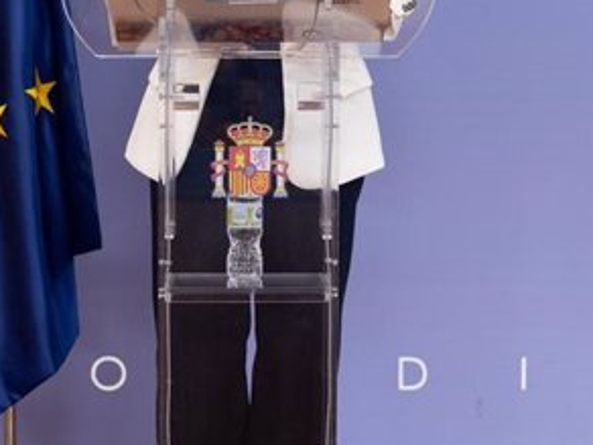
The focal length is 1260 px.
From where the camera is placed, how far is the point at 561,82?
337 centimetres

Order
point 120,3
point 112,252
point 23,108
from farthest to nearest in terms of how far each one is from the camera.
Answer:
point 112,252 → point 23,108 → point 120,3

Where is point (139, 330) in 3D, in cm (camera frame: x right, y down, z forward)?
(-42, 29, 336)

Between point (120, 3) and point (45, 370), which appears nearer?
point (120, 3)

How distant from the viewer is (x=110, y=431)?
3393mm

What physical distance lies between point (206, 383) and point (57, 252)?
0.83 meters

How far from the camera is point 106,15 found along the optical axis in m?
2.04

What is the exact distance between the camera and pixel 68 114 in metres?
2.94

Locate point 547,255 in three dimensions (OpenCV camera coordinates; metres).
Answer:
(0.67, 0.09, 3.41)

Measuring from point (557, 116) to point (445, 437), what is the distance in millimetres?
909

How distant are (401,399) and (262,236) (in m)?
1.36

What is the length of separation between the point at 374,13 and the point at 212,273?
520 mm

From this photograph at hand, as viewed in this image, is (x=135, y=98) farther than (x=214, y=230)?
Yes

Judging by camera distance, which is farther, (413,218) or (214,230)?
(413,218)

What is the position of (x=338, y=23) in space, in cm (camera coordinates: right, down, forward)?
(7, -33, 206)

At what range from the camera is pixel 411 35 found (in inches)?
82.6

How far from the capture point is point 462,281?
340 centimetres

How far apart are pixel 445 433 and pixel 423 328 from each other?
0.29 meters

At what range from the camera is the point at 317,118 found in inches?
84.6

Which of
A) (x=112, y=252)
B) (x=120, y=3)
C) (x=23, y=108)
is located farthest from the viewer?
(x=112, y=252)

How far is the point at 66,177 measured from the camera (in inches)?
117

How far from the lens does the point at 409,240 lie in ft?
11.1

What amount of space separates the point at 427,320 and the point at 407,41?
142cm
